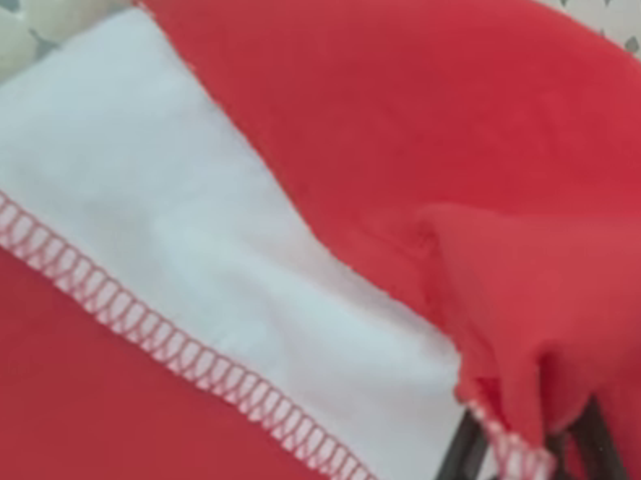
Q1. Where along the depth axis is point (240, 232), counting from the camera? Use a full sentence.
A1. The distance between the lens and point (240, 232) is 0.15 meters.

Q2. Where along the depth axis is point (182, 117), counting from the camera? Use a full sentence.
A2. The distance between the lens and point (182, 117) is 0.15 meters.

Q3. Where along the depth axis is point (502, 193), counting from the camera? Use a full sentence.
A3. The distance between the lens and point (502, 193) is 0.13 meters.

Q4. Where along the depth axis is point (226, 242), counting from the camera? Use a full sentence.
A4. The distance between the lens and point (226, 242) is 0.15 meters.

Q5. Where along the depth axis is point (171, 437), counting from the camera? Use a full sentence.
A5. The distance between the lens and point (171, 437) is 0.14 meters.

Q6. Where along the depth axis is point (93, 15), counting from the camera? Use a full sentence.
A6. The distance between the lens and point (93, 15) is 0.16 meters.

